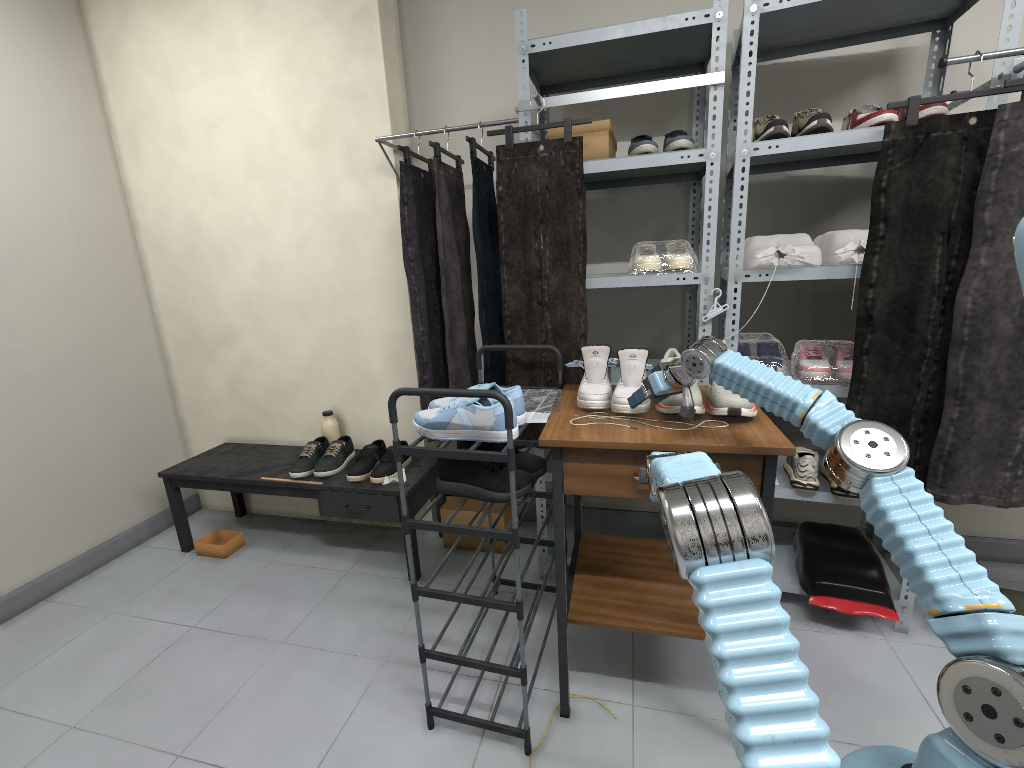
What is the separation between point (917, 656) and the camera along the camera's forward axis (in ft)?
4.75

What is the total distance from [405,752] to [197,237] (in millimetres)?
2288

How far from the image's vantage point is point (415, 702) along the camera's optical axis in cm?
138.7

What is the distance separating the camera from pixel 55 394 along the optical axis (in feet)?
6.51

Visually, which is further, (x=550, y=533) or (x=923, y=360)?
(x=550, y=533)

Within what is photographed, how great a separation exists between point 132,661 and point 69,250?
1718mm

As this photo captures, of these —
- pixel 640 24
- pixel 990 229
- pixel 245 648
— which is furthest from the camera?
pixel 245 648

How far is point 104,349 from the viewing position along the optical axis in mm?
2167

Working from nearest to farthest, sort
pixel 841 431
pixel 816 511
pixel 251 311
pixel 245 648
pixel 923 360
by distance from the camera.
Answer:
pixel 841 431
pixel 923 360
pixel 245 648
pixel 816 511
pixel 251 311

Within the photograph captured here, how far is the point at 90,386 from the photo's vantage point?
83.16 inches

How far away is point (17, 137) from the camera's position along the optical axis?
6.082 ft

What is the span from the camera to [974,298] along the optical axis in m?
1.16

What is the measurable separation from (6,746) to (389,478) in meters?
1.28

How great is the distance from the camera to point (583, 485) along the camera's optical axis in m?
1.13

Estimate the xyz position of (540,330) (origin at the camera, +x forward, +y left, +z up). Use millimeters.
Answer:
(1578, -97, 182)

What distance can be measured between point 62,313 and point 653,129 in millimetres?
2588

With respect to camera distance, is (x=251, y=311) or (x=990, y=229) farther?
(x=251, y=311)

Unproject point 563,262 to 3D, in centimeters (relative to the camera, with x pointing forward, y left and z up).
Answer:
(150.1, -16.7, 39.3)

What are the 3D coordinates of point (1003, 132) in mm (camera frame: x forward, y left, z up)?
(1078, -1143, 585)

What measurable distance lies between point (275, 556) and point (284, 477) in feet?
1.47

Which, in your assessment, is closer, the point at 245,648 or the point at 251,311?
the point at 245,648

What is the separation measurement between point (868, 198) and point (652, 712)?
1.86 metres

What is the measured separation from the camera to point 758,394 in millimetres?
870
